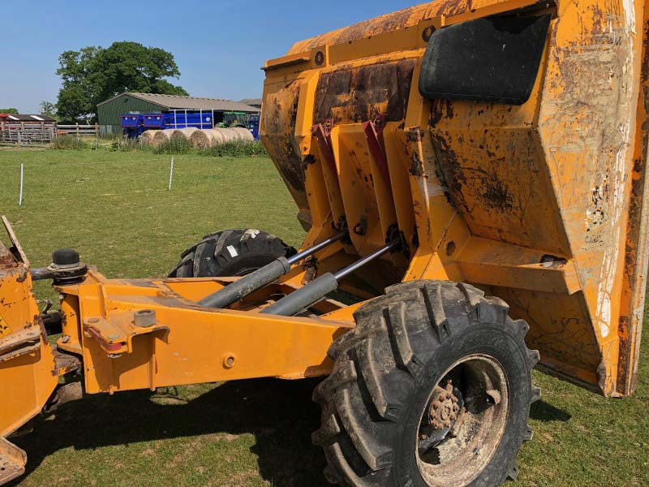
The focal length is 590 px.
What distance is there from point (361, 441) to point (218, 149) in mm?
29848

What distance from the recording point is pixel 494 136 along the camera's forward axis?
3.03m

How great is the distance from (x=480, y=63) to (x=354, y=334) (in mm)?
1518

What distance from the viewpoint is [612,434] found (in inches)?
151

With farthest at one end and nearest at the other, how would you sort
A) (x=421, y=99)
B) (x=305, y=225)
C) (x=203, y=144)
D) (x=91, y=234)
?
(x=203, y=144)
(x=91, y=234)
(x=305, y=225)
(x=421, y=99)

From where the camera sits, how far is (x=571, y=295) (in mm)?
3297

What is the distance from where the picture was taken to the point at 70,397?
2.94 m

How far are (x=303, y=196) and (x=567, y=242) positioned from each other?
2.59 m

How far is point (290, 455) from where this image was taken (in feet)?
11.6

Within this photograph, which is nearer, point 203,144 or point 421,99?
point 421,99

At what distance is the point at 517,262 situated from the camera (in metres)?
3.34

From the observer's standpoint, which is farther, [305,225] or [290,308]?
[305,225]

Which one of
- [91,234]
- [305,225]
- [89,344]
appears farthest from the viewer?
[91,234]

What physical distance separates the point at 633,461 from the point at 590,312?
0.98 m

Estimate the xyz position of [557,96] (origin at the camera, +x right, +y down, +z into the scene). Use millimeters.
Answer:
(1129, -709, 2865)

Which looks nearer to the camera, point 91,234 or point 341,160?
point 341,160

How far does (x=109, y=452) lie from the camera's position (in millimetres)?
3561

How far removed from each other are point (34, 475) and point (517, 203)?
3.07m

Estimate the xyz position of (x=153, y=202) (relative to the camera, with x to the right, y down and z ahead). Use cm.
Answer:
(-415, -100, 1438)

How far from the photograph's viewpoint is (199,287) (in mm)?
4152

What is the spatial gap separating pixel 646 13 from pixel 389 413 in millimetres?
2461

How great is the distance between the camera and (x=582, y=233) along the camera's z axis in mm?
3158

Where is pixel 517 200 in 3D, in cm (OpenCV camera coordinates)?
(103, -23, 317)
